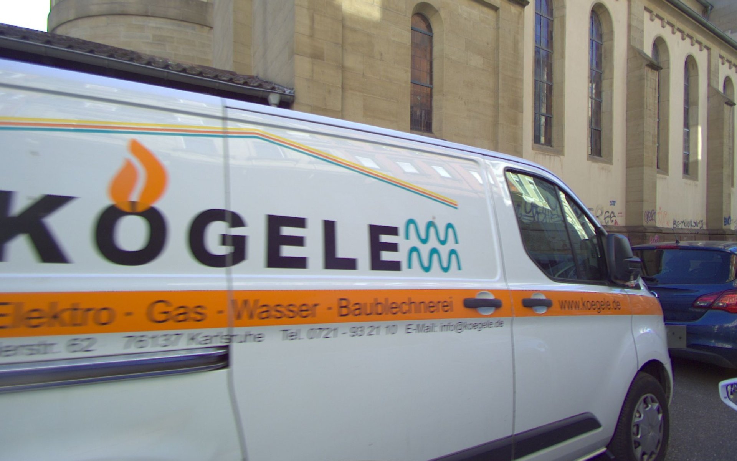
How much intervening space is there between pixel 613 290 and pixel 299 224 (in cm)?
199

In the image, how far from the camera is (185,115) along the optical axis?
3.89 feet

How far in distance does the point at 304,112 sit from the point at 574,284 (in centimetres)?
167

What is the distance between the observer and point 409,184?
4.83 ft

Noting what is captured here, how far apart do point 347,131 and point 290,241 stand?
1.70ft

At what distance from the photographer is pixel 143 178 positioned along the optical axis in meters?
1.11

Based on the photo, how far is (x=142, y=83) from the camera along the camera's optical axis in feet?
3.86

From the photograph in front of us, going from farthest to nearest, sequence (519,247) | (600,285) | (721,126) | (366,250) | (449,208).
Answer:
(721,126)
(600,285)
(519,247)
(449,208)
(366,250)

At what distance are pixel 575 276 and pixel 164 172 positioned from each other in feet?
6.95

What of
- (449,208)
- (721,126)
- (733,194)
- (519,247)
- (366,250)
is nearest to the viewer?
(366,250)

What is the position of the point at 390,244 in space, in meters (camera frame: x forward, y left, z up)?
(1.51, -0.08, -0.04)

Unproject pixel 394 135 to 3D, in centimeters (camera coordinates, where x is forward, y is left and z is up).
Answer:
(145, -9, 36)

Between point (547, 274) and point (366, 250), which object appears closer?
point (366, 250)

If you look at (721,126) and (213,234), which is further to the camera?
(721,126)

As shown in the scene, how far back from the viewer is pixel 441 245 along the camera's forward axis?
4.59ft

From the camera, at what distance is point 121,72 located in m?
1.02

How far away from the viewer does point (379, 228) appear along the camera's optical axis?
1.48 metres

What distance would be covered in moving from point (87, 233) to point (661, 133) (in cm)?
1645

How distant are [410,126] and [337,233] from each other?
64cm

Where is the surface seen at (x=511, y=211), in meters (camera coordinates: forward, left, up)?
(1.89, -0.70, 0.11)

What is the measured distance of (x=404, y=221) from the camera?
156 centimetres

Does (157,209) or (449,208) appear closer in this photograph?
(157,209)

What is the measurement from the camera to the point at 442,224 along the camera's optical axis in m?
1.47
